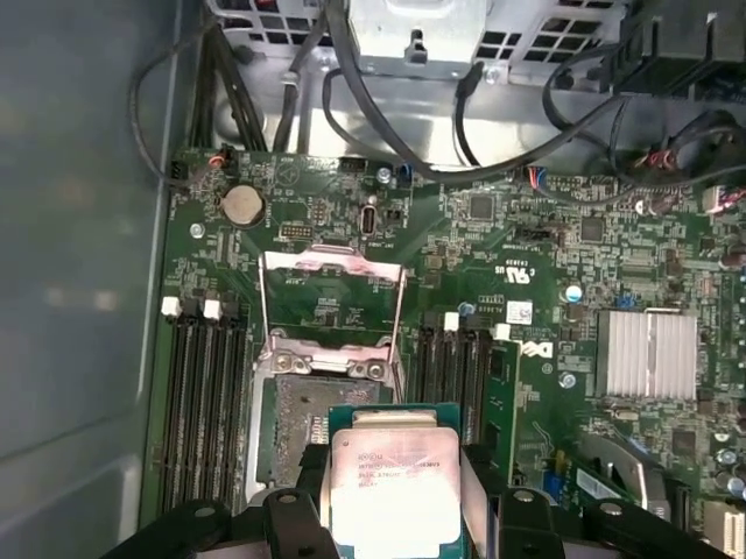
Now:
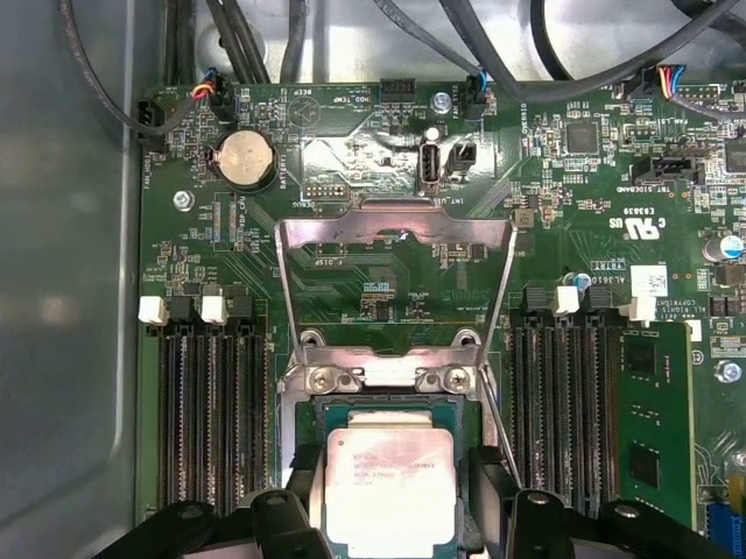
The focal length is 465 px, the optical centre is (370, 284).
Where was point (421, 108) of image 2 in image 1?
[369, 178]
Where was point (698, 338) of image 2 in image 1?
[550, 355]
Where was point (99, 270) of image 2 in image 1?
[137, 277]
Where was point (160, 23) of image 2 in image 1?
[189, 97]
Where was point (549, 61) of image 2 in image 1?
[465, 149]
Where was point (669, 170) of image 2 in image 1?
[535, 237]
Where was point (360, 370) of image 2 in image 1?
[310, 358]
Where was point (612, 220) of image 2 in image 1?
[497, 268]
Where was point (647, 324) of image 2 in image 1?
[501, 342]
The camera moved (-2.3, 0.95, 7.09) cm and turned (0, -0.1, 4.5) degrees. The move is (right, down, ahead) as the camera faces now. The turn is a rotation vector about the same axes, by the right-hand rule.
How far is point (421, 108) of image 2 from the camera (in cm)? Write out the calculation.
In image 1: (369, 178)
Lens distortion: small
Corrected for the turn = (369, 178) rotated by (0, 0.1, -4.5) degrees = (361, 178)
Parallax in y = 178 - 108 = 70 px
Pixels from centre = 178 - 284 = -106 px
Depth = (focal length · move down - pixels from centre · move ahead) / parallax = (465 · 0.95 - (-106) · 7.09) / 70 = (441.75 - (-751.54)) / 70 = 1193.29 / 70 = 17.0 cm
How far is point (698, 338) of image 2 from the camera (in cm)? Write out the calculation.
In image 1: (550, 355)
Lens distortion: small
Corrected for the turn = (550, 355) rotated by (0, 0.1, -4.5) degrees = (556, 341)
Parallax in x = 556 - 698 = -142 px
Pixels from centre = 556 - 370 = 186 px
Depth = (focal length · move right - pixels from centre · move ahead) / parallax = (465 · (-2.3) - 186 · 7.09) / (-142) = (-1069.5 - 1318.74) / (-142) = -2388.24 / (-142) = 16.8 cm
